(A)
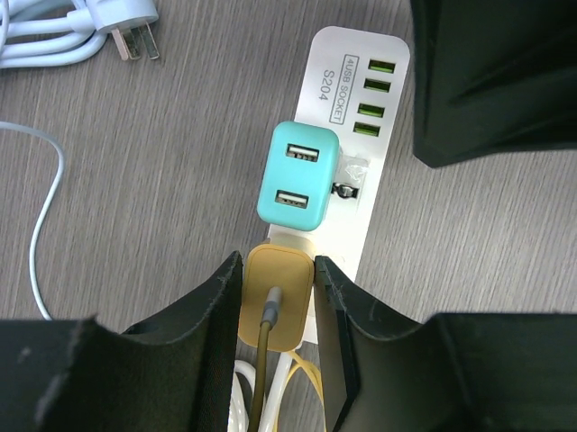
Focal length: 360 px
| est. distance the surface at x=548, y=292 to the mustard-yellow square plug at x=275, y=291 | 6.2 inches |
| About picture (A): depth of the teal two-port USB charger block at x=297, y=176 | 5.3 inches |
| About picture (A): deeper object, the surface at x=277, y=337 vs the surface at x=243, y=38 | the surface at x=243, y=38 |
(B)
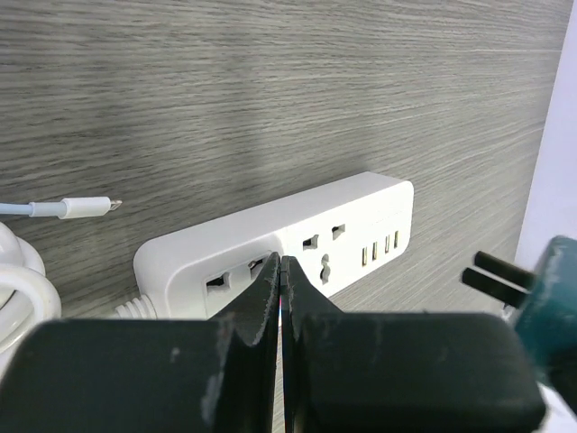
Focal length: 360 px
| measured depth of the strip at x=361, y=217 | 7.4 inches |
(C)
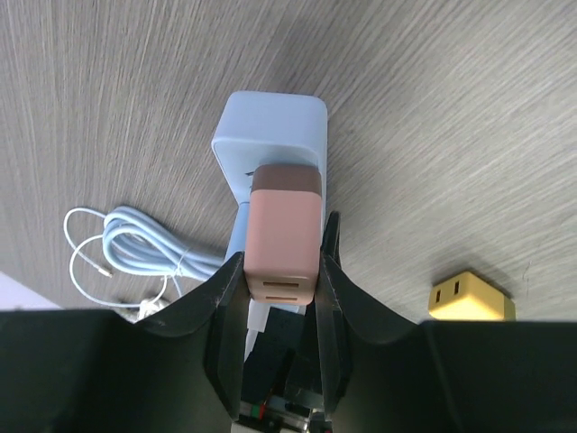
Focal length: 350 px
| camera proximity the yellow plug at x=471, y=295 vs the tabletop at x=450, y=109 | the tabletop |
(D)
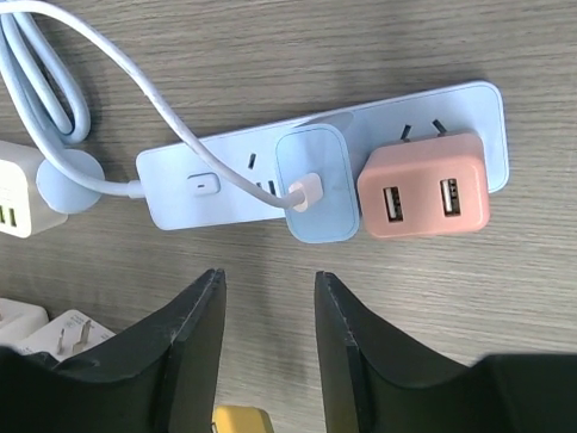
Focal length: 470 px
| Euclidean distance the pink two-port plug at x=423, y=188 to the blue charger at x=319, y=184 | 1.4 inches |
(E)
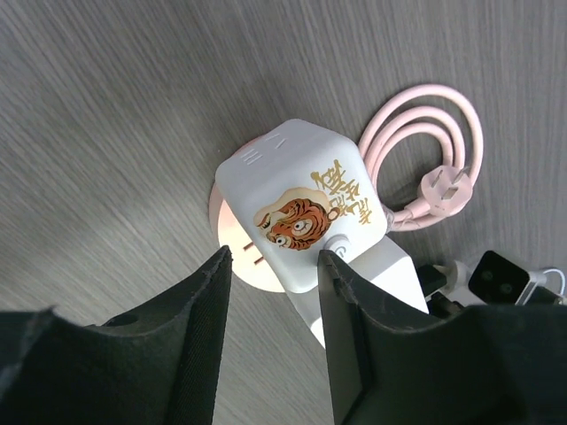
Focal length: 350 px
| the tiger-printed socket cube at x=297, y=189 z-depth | 5.4 inches |
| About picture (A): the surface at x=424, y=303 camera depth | 7.9 inches |
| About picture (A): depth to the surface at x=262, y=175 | 8.4 inches |
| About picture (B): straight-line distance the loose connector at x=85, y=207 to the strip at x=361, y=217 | 5.0 inches |
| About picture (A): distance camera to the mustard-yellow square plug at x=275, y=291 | 5.4 inches |
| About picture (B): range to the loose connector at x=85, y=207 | 4.6 inches |
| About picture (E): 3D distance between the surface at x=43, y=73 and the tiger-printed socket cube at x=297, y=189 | 5.2 inches |
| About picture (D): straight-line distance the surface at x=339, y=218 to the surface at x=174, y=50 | 5.5 inches |
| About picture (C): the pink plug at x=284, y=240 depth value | 4.8 inches |
